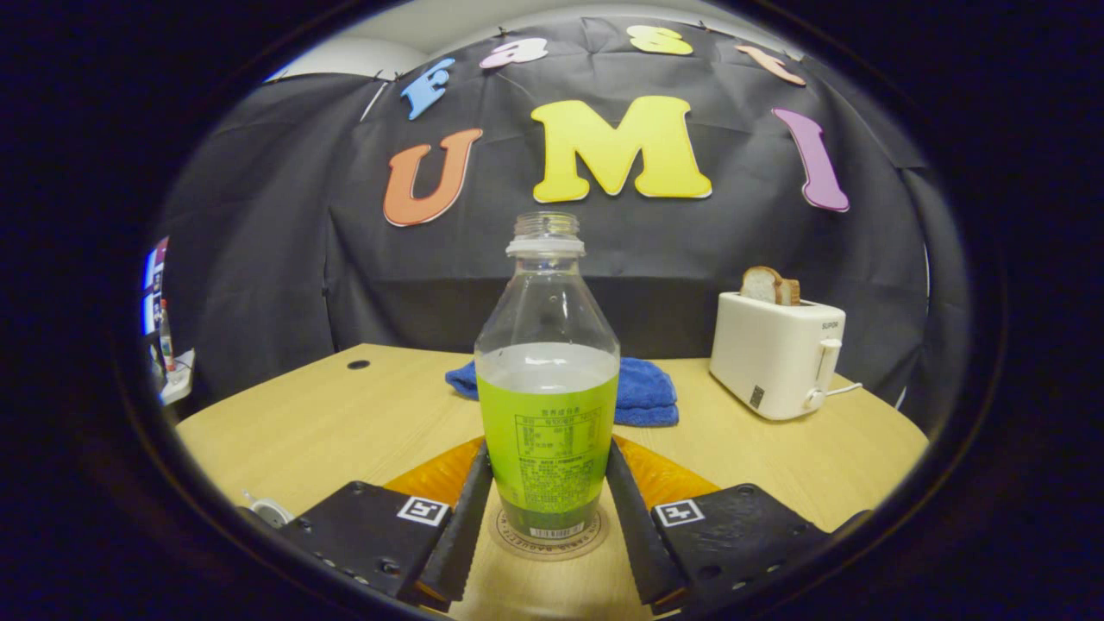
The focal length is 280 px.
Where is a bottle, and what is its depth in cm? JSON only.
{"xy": [546, 346], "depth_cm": 9.6}
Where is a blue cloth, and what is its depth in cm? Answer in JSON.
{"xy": [645, 389], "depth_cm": 31.5}
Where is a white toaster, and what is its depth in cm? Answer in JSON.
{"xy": [776, 341], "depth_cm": 24.4}
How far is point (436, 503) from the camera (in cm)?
6.3
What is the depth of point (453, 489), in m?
0.08
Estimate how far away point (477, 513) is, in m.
0.08
